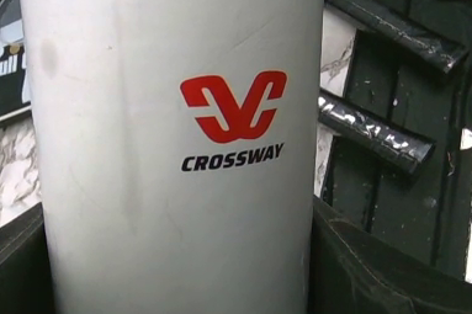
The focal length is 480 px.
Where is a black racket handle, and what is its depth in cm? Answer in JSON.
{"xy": [403, 149], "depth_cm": 31.4}
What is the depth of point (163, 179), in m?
0.083
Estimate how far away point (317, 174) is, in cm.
35.0
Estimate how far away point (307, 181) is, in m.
0.102
